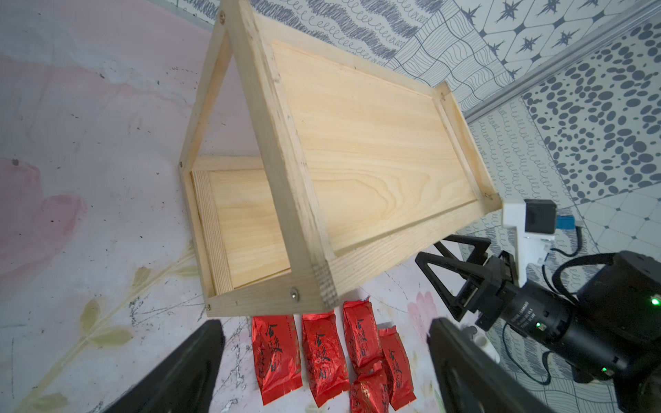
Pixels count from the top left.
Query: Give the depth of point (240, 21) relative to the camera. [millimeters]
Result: about 141 mm
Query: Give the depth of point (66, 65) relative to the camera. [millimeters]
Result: about 265 mm
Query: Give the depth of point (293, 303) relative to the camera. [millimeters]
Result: about 121 mm
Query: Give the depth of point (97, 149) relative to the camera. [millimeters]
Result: about 256 mm
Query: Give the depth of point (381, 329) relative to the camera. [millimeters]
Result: about 404 mm
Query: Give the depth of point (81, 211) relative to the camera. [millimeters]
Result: about 233 mm
